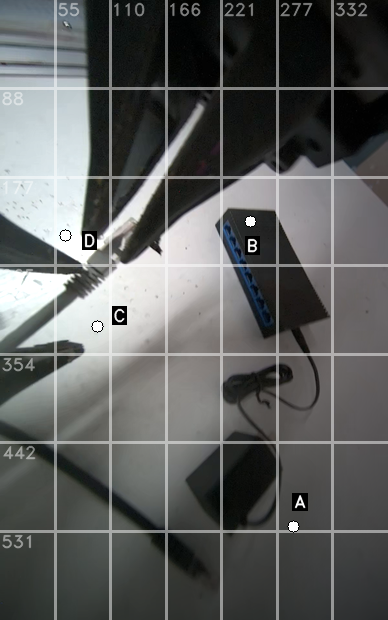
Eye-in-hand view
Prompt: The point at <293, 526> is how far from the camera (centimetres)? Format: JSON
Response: {"estimate_cm": 16.6}

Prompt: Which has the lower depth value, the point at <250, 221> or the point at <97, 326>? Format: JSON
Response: {"estimate": "point at <97, 326>"}

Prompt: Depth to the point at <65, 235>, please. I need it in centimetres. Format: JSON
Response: {"estimate_cm": 18.2}

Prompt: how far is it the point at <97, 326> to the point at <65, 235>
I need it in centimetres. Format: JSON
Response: {"estimate_cm": 8.3}

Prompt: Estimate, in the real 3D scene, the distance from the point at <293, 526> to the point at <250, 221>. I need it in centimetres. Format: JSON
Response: {"estimate_cm": 27.0}

